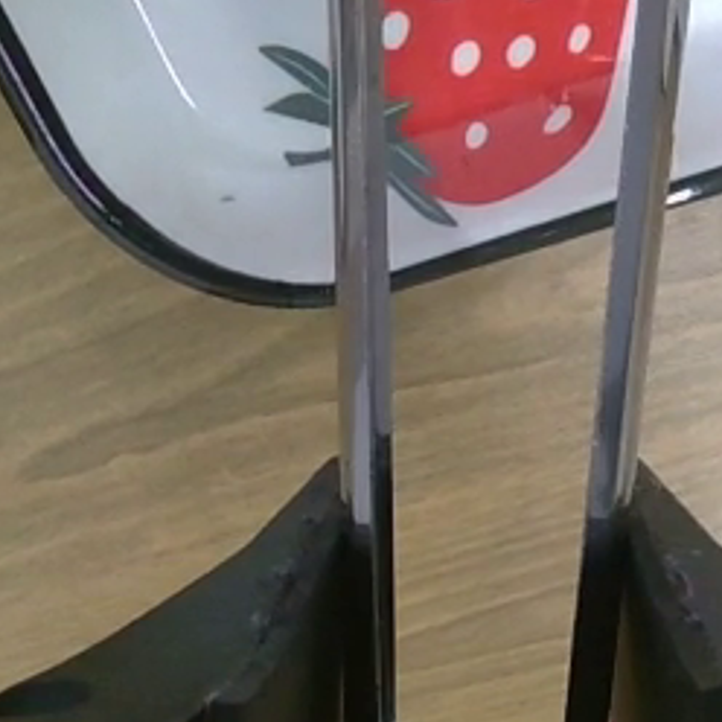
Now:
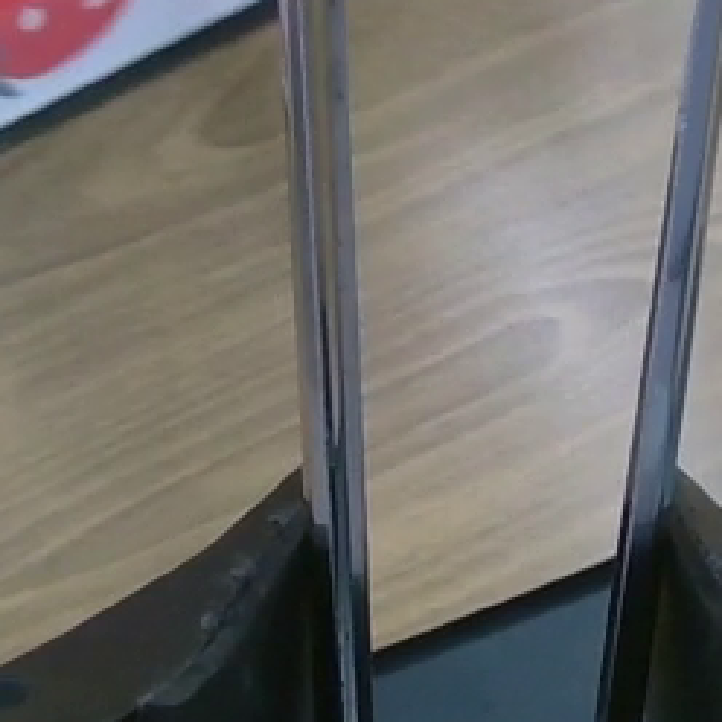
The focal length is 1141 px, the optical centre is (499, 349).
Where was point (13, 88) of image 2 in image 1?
[441, 213]
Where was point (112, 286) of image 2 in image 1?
[485, 409]
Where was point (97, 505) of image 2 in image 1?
[415, 615]
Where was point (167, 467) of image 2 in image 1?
[498, 589]
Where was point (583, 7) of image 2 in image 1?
out of view
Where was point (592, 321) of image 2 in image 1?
out of view
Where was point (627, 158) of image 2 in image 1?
out of view
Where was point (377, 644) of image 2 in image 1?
out of view
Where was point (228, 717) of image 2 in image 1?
on the gripper
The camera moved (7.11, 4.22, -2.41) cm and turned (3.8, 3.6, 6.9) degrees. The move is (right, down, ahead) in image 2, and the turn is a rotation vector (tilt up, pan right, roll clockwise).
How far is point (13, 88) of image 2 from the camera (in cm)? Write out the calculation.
In image 1: (441, 213)
Lens distortion: small
Without the rotation = (441, 213) rotated by (-3.8, -3.6, -6.9) degrees = (358, 301)
Shift in x = 358 - 13 = 345 px
Pixels from centre = 358 - 499 = -141 px
Depth = (focal length * move right - pixels from centre * move ahead) / shift = (1141 * 7.11 - (-141) * (-2.41)) / 345 = (8112.51 - 339.81) / 345 = 7772.7 / 345 = 22.5 cm
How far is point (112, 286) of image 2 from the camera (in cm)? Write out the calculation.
In image 1: (485, 409)
Lens distortion: small
Without the rotation = (485, 409) rotated by (-3.8, -3.6, -6.9) degrees = (425, 491)
Shift in x = 425 - 112 = 313 px
Pixels from centre = 425 - 499 = -74 px
Depth = (focal length * move right - pixels from centre * move ahead) / shift = (1141 * 7.11 - (-74) * (-2.41)) / 313 = (8112.51 - 178.34) / 313 = 7934.17 / 313 = 25.3 cm
